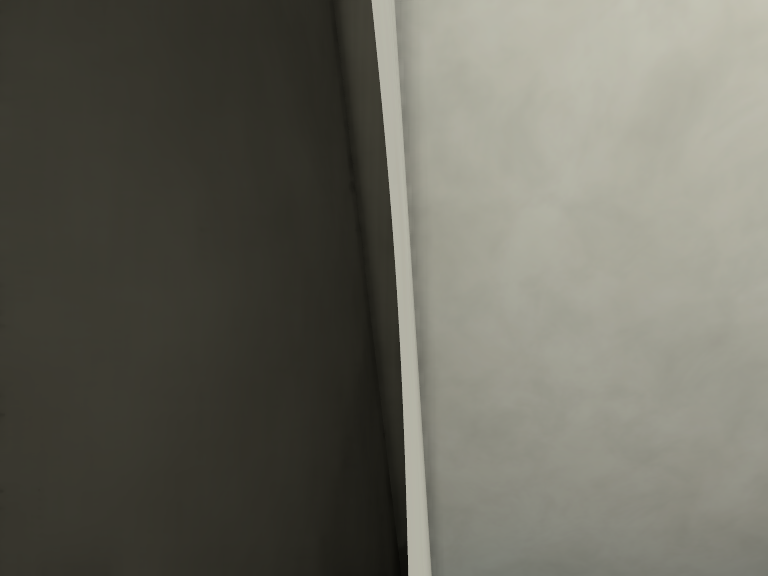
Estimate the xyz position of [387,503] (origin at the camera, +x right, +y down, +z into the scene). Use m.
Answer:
(0.009, 0.549, 0.751)

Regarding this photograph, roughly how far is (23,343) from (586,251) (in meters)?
0.72

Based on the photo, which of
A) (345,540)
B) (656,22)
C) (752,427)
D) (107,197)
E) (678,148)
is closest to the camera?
(107,197)

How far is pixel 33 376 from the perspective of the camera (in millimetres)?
78

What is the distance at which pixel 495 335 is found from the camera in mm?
663

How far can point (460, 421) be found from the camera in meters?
0.75

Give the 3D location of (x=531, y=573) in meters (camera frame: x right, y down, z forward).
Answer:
(0.463, 0.897, 0.926)

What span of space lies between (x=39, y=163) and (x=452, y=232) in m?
0.57

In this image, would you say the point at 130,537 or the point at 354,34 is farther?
the point at 354,34

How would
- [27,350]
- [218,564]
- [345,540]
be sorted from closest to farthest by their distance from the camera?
[27,350] < [218,564] < [345,540]

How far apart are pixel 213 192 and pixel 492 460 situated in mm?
894

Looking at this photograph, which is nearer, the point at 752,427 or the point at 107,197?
the point at 107,197

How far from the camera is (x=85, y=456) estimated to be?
8.9 cm

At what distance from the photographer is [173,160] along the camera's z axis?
0.425 feet

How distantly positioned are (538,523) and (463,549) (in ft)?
0.81

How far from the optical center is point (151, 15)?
4.83 inches

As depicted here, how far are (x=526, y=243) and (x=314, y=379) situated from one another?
1.638 ft

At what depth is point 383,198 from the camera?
58.2cm

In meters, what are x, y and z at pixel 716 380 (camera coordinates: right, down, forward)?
(0.744, 0.207, 0.660)

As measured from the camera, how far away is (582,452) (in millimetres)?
754

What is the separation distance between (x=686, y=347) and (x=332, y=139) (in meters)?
0.83

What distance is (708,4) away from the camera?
0.45m
